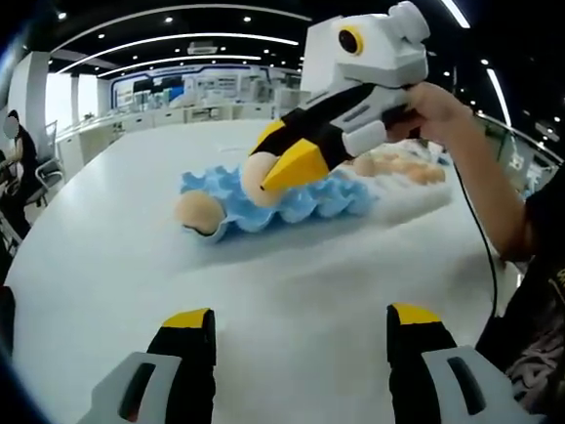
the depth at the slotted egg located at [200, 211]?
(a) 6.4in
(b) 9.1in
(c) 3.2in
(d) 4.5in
a
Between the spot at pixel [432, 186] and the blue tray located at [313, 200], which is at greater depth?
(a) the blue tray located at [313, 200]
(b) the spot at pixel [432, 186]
b
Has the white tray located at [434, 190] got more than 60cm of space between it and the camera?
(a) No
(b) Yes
a
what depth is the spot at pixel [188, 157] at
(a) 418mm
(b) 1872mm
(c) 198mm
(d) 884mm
a
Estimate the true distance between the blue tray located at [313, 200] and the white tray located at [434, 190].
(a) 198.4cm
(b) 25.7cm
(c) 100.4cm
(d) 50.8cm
b
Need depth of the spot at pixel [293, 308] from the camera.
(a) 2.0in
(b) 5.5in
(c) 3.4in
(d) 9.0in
b
